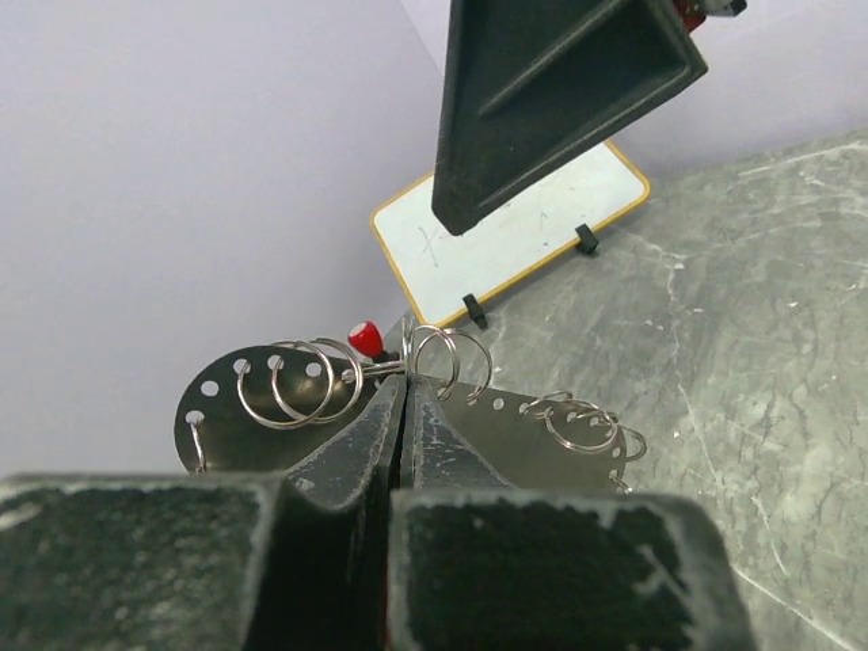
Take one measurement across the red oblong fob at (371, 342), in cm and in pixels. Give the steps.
Real size: about 4.3 cm
Endpoints: (355, 326), (382, 353)
Size in pixels = sqrt((382 - 355)^2 + (353 - 326)^2) = 38 px
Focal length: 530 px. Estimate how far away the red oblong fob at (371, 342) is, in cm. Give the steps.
Distance from the camera = focal length * real size / size in pixels = 530 * 4.3 / 38 = 60.0 cm
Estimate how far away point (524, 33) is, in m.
0.134
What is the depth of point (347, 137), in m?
0.727
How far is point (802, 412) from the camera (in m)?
0.310
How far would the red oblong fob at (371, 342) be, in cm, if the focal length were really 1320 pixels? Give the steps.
Distance from the camera = focal length * real size / size in pixels = 1320 * 4.3 / 38 = 149.4 cm
